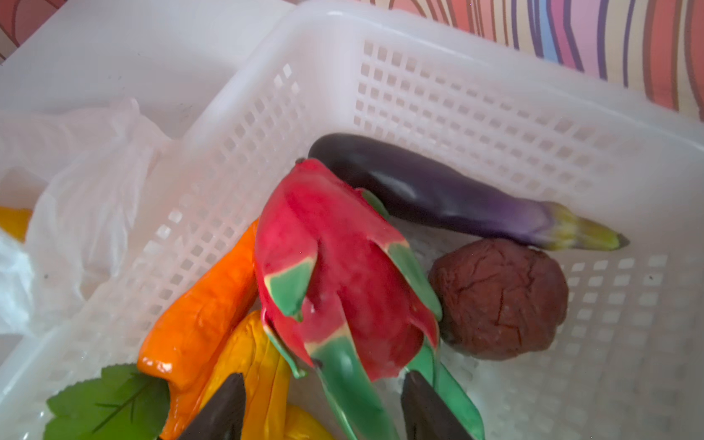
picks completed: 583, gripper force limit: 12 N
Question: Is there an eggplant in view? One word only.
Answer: Yes

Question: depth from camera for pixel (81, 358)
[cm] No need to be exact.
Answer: It's 13 cm away.

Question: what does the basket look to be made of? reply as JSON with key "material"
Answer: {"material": "plastic"}

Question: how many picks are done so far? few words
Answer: 583 picks completed

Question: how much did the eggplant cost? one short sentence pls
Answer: I can't tell its price from a photo.

